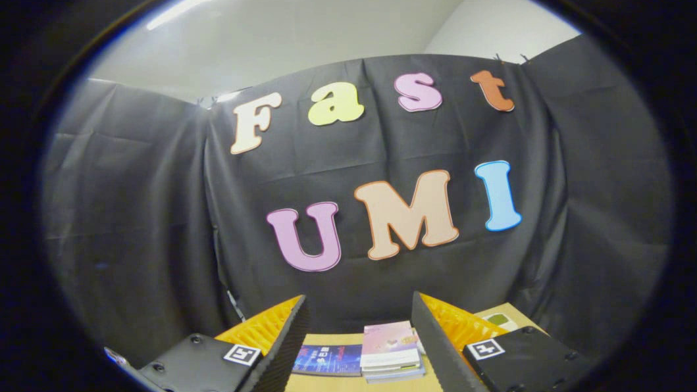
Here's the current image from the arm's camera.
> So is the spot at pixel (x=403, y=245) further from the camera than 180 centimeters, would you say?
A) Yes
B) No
B)
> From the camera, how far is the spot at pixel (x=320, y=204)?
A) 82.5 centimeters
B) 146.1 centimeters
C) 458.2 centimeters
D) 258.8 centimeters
A)
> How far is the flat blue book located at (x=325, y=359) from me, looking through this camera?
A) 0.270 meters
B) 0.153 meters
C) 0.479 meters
C)
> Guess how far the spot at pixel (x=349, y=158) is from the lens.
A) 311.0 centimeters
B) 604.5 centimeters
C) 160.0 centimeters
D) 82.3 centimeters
D)
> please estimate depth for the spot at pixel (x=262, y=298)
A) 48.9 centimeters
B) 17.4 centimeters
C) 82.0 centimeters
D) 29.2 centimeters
C)
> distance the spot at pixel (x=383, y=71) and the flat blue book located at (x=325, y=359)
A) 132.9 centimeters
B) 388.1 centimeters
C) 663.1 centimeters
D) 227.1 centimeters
A)
